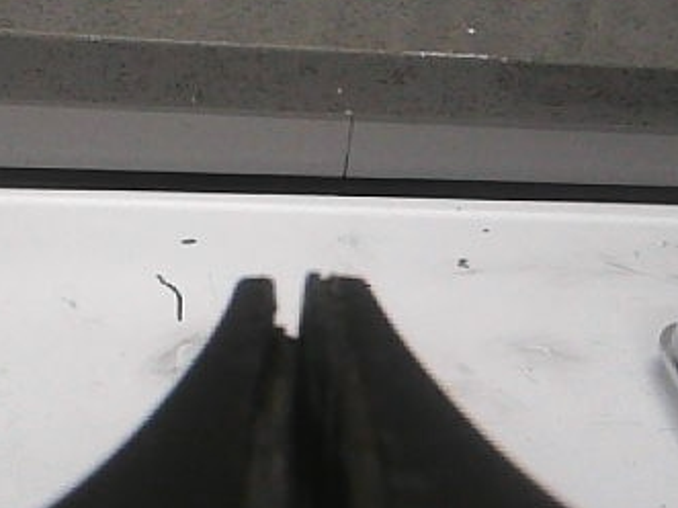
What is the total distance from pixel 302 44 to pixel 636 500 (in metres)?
0.26

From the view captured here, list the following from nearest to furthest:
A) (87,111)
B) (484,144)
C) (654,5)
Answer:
(87,111) < (484,144) < (654,5)

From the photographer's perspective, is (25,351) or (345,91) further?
(345,91)

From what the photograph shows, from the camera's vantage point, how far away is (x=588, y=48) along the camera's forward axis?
552 millimetres

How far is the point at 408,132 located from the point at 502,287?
10.0 centimetres

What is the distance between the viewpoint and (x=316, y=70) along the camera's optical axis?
52.2cm

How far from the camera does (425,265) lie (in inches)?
21.15

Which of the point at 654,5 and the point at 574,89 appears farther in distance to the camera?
the point at 654,5

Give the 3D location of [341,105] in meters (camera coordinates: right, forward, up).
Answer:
(0.001, 0.537, 0.080)

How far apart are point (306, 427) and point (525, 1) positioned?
0.53 meters

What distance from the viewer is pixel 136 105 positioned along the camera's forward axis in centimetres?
52.5

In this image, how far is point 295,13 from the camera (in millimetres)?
547

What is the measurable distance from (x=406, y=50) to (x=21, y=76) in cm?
20.1

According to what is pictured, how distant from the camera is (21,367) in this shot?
0.45 metres

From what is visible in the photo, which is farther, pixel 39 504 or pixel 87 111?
pixel 87 111

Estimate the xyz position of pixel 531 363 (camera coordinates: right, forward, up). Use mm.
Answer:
(90, 487, -50)

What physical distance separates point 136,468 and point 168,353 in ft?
1.28

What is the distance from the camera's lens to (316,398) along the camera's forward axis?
0.11 m

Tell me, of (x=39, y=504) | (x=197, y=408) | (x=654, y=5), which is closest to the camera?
(x=197, y=408)

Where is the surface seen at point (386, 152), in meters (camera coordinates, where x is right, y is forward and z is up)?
(0.027, 0.567, 0.057)

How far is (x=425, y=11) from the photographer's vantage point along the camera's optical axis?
0.56 m

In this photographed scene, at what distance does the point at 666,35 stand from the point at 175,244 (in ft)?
1.00

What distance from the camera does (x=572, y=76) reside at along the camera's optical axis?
54.0 centimetres
